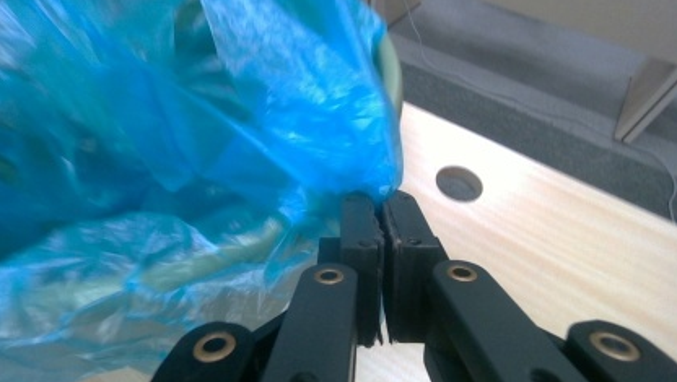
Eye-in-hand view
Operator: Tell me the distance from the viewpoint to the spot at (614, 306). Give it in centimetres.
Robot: 30.0 cm.
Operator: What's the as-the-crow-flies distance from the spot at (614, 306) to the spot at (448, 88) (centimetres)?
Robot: 134.3 cm.
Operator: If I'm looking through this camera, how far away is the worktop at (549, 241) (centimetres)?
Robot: 33.7 cm.
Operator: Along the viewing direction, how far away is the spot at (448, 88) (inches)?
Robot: 59.4 in.
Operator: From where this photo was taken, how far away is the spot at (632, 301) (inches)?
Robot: 12.0 in.
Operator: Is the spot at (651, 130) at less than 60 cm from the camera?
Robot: No.
